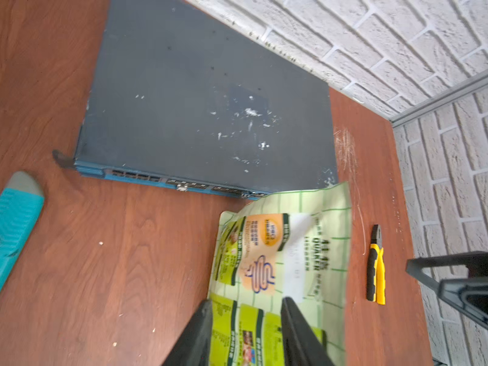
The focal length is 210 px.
The TCP must translate sideways to align with the teal cutter, by 24.2 cm to the left.
